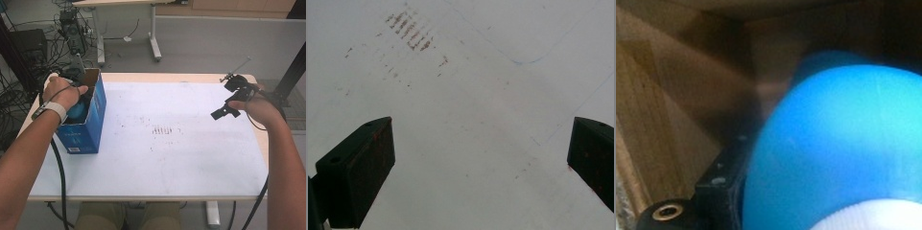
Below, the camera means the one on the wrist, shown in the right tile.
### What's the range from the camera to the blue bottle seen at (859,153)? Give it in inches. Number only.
2.4

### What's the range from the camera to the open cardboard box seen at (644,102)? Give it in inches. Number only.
3.3

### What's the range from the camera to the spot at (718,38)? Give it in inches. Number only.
6.1

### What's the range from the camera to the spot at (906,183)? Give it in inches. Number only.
2.4

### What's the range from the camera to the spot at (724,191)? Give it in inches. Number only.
2.8

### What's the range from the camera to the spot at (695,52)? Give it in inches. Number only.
4.9

